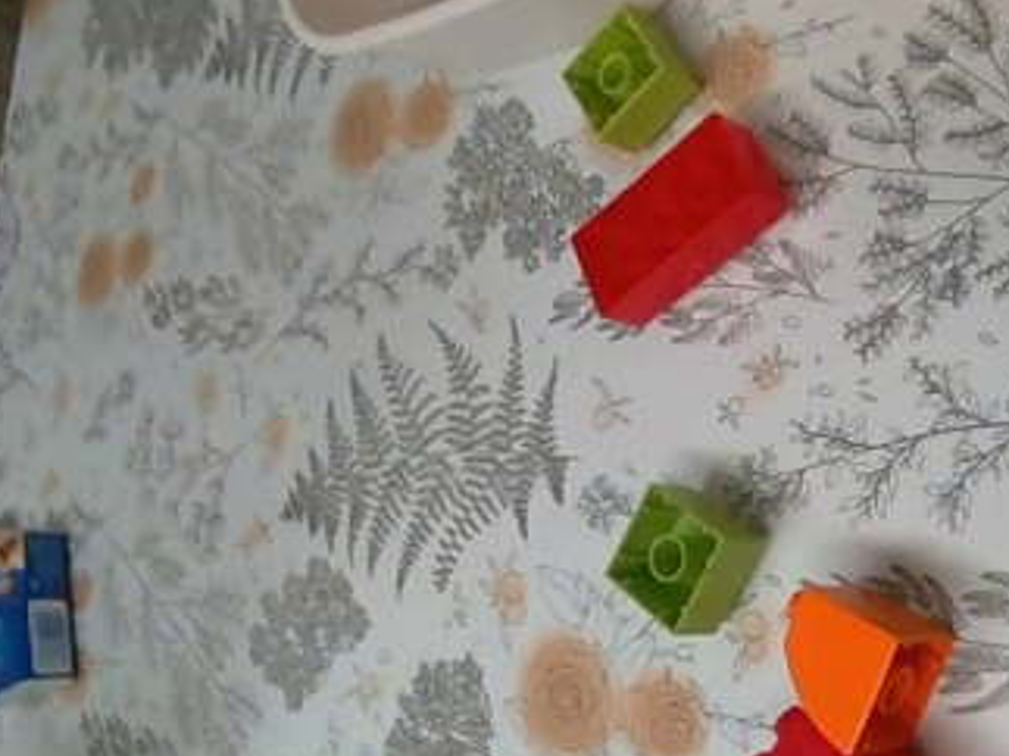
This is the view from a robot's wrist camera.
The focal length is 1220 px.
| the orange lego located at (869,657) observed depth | 0.290 meters |
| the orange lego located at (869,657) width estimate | 0.041 meters |
